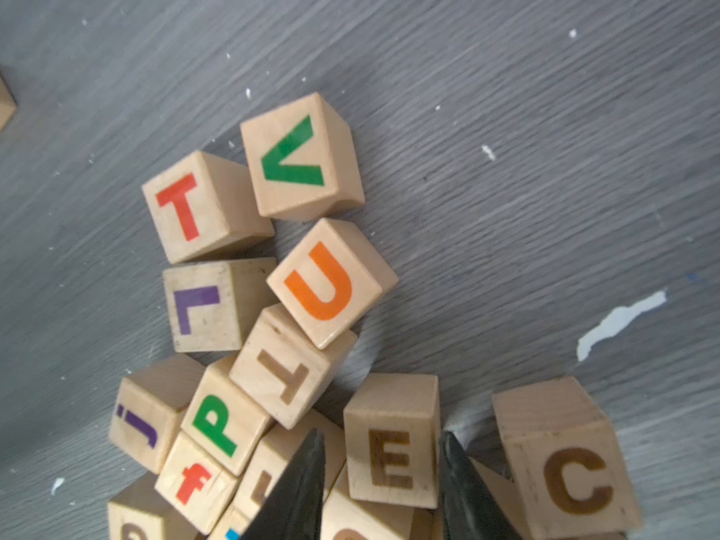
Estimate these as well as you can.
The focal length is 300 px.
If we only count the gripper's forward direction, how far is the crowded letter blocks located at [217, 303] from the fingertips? 2.7 cm along the approach axis.
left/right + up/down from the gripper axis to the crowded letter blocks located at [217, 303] Go 6.3 cm to the left and 3.1 cm up.
